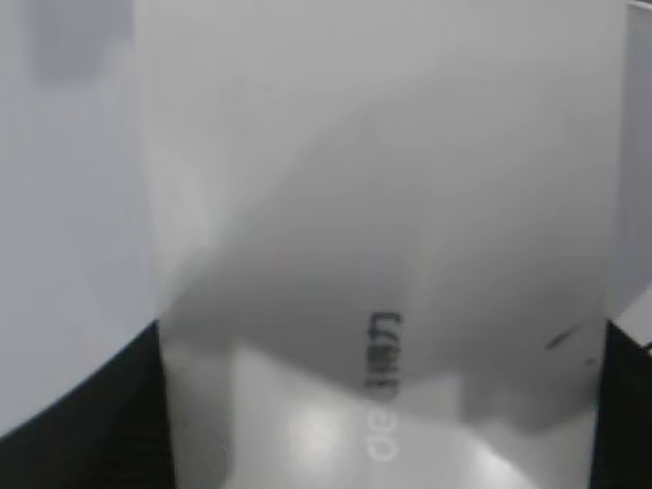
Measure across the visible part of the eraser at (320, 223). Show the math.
Actual span ≈ 5.9 cm
Edge pixels: (155, 223), (612, 223)
Apparent span = 612 - 155 = 457 px
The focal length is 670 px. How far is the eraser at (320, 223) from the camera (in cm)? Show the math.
Distance from the camera = focal length × actual span / apparent span = 670 × 5.9 / 457 = 8.6 cm
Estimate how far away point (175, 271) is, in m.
0.090
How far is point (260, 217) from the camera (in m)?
0.085
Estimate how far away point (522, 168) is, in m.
0.081
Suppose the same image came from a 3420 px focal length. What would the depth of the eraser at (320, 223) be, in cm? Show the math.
Distance from the camera = focal length × actual span / apparent span = 3420 × 5.9 / 457 = 44.2 cm
